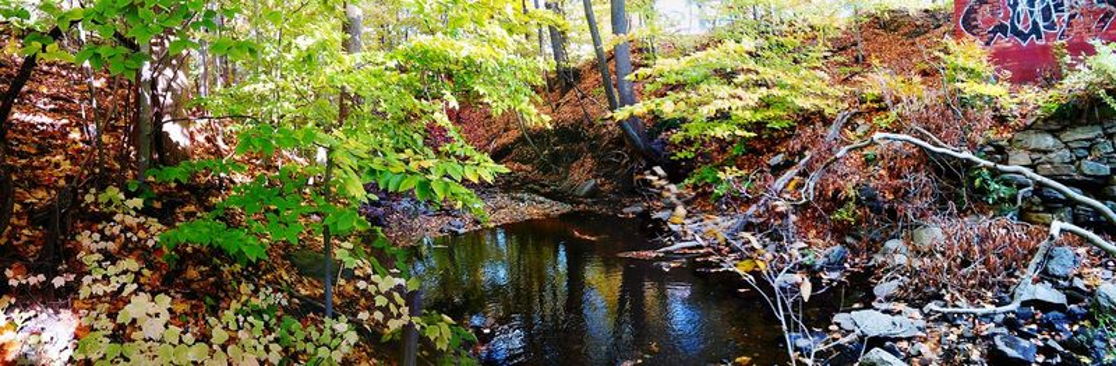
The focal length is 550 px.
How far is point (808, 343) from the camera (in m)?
5.180
